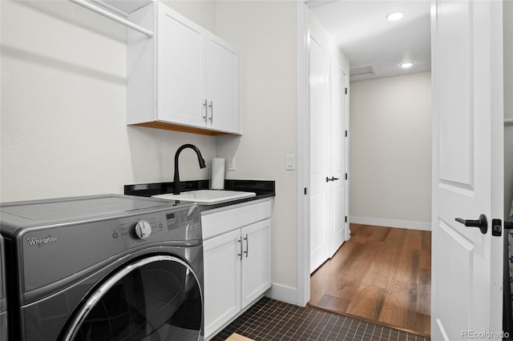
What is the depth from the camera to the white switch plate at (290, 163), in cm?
217.7
